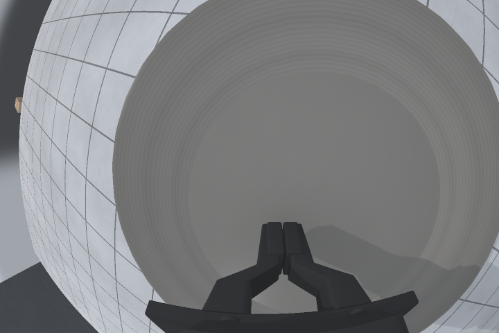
Along the approach direction, how far is the plate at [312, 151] past the fingertips? Reply in plain English. Answer: Counting only the direction the gripper points, the plate is ahead of the jaw tips by 18 mm.
Along the approach direction, how far is the spot at [30, 144] past the fingertips? Reply in plain English. Answer: Counting only the direction the gripper points, the spot at [30, 144] is ahead of the jaw tips by 105 mm.
Along the approach direction, how far is the spot at [309, 69] past the fingertips? Reply in plain English. Answer: Counting only the direction the gripper points, the spot at [309, 69] is ahead of the jaw tips by 30 mm.
Along the approach direction, how far is the spot at [172, 74] past the fingertips? Reply in plain English. Answer: Counting only the direction the gripper points, the spot at [172, 74] is ahead of the jaw tips by 35 mm.
In the left-right direction, how far is the plate from the fingers? Reply in plain English. Answer: For the fingers to line up with the plate, the hand should shift 14 mm right.
